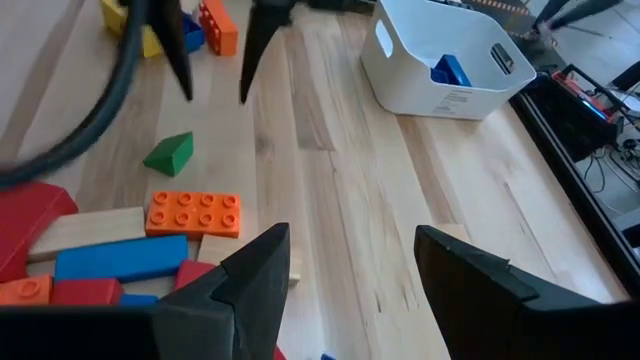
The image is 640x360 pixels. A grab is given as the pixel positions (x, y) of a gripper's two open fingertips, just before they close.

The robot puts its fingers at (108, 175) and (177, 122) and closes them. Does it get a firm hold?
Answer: No

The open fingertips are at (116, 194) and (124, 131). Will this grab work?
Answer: No

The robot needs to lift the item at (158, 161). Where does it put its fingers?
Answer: [[133, 181], [202, 131]]

